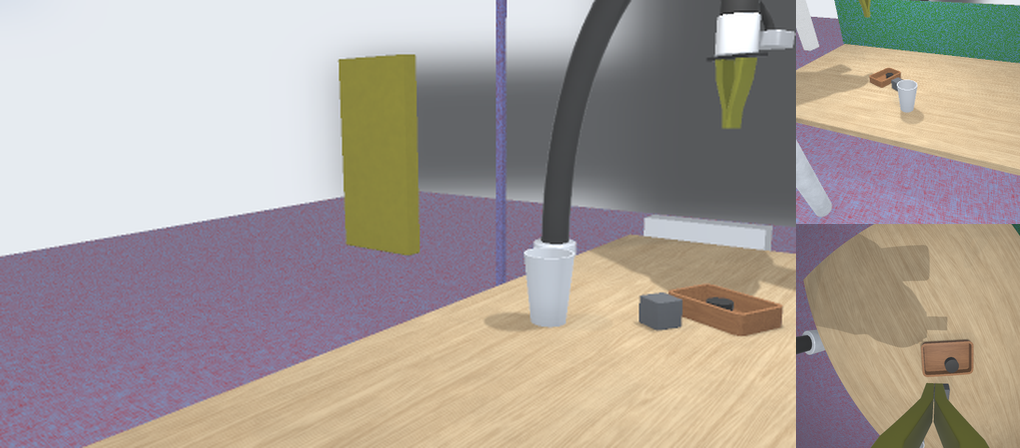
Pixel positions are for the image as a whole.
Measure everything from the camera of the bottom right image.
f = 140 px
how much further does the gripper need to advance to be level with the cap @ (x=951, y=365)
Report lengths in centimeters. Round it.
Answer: about 25 centimeters
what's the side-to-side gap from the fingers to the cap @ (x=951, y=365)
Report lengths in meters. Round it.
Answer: right: 0.04 meters
